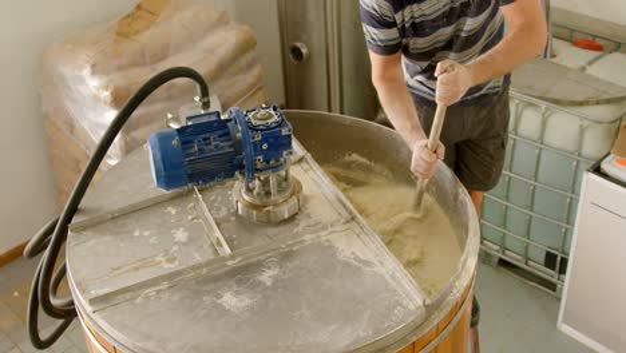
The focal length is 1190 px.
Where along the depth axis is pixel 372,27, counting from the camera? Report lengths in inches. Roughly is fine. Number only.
153

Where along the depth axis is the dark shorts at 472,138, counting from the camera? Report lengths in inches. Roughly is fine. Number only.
168

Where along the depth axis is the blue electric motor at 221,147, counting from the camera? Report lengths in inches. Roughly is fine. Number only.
133

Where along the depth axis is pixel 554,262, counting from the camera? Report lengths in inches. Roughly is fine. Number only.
200

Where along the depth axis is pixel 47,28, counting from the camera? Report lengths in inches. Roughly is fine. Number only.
205

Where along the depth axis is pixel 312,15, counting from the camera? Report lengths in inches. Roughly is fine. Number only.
216

